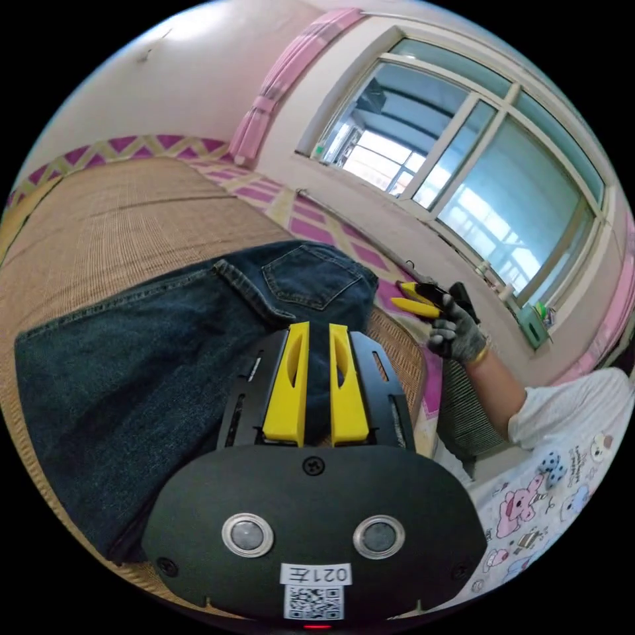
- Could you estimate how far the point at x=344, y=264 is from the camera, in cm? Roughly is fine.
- roughly 43cm
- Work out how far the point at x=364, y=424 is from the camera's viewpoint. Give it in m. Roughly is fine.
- roughly 0.06m
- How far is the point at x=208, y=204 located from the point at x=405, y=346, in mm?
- roughly 658mm
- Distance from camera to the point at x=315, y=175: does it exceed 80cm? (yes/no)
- yes
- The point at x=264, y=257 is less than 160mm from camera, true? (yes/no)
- no
